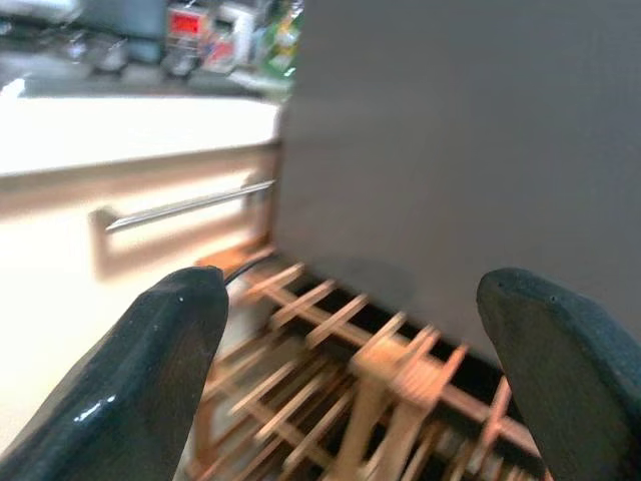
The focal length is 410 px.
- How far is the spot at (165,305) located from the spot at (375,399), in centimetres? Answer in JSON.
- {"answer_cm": 34.2}
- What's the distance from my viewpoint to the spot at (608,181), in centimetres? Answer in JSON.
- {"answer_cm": 29.6}
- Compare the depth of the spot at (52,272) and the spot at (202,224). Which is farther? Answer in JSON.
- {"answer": "spot at (202,224)"}
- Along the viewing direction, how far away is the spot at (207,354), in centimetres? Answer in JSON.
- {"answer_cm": 8.8}
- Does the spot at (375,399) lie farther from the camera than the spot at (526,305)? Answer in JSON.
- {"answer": true}
